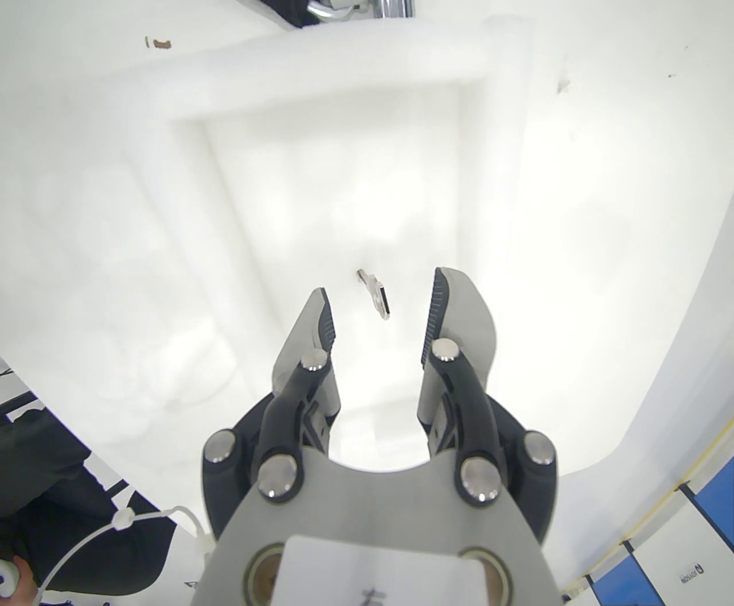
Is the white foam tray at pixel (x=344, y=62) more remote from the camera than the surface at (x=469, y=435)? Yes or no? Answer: Yes
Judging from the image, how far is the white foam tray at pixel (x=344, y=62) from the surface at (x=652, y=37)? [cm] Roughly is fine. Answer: Approximately 17 cm.
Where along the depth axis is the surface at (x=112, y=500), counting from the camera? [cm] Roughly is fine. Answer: The depth is 67 cm.
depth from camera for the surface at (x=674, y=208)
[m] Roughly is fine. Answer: Looks like 0.19 m.
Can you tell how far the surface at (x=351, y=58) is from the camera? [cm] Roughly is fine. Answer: Somewhere near 13 cm.
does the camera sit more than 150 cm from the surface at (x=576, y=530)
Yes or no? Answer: Yes
